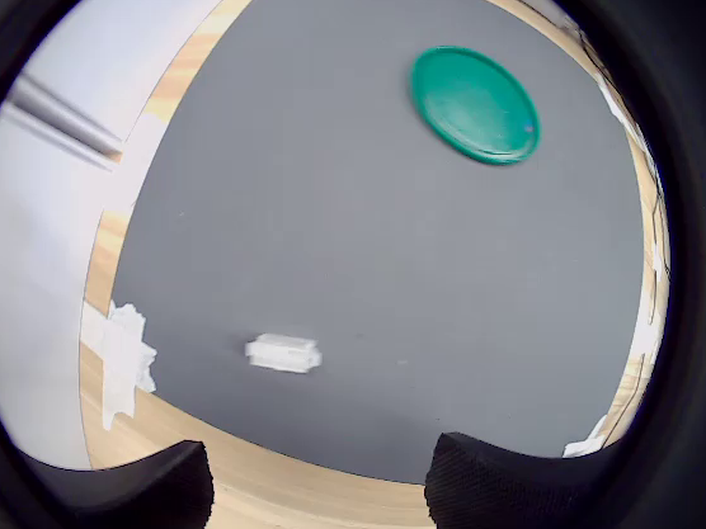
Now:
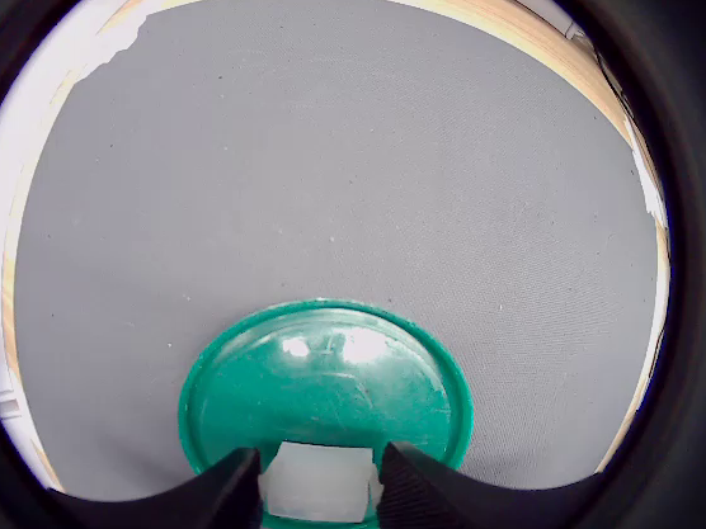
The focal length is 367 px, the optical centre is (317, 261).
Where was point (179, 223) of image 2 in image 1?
[408, 20]
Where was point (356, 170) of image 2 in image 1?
[473, 28]
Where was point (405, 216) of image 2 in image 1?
[492, 44]
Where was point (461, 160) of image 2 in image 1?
[507, 39]
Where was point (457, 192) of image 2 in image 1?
[508, 45]
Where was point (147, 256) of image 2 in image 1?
[393, 25]
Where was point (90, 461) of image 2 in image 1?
[283, 136]
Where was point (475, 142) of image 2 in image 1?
[511, 37]
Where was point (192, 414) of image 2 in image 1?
[424, 71]
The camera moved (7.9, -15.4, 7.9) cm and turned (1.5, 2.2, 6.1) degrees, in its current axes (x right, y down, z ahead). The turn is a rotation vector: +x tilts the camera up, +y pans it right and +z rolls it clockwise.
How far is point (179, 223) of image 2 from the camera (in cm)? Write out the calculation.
In image 1: (408, 20)
Lens distortion: too large to triangulate
Depth ≈ 10.1 cm
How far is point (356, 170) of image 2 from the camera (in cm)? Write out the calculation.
In image 1: (473, 28)
Lens distortion: too large to triangulate
Depth ≈ 9.9 cm
